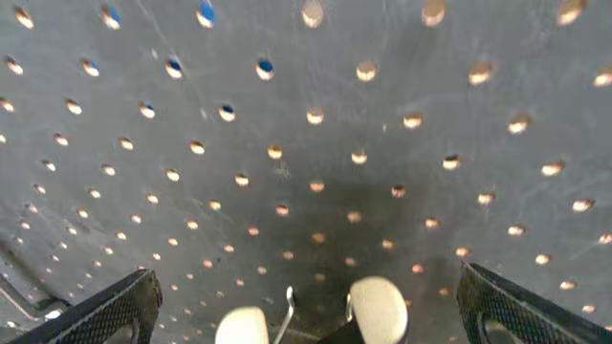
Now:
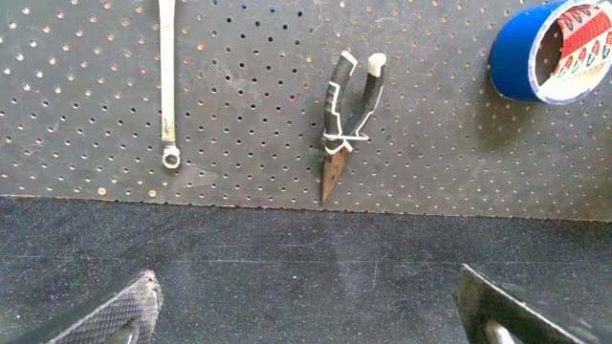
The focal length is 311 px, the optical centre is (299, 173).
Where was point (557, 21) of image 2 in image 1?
out of view
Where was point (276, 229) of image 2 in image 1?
out of view
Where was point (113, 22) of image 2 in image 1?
out of view
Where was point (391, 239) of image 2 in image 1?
out of view
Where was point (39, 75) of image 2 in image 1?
out of view
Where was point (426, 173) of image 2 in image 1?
out of view
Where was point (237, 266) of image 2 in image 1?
out of view
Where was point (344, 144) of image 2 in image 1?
out of view
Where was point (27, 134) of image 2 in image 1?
out of view
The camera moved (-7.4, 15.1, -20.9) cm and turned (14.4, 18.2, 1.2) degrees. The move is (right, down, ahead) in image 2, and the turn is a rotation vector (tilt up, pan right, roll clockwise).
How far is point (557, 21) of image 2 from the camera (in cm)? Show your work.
In image 1: out of view, so can't triangulate
Depth ≈ 31.7 cm
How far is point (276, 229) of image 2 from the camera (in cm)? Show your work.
In image 1: out of view, so can't triangulate
Depth ≈ 34.1 cm
